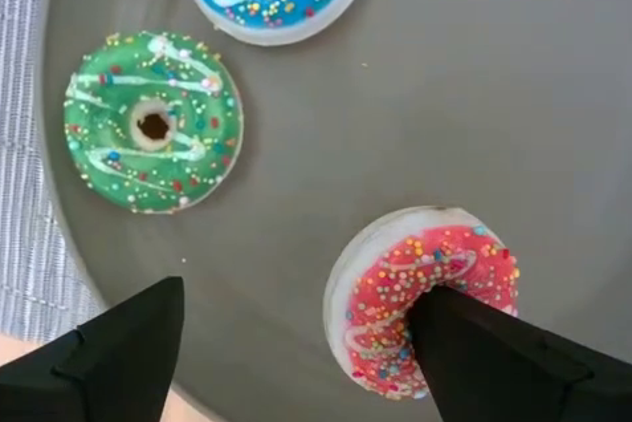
Input: hey, in this photo is the grey round plate at pixel <481, 97> on the left or right side of the small green donut?
Output: Right
Input: Would going 0.05 m forward take the gripper's fingertips beyond the small green donut?
Output: Yes
Input: Which vertical direction in the frame moves the gripper toward the small green donut?
Output: Up
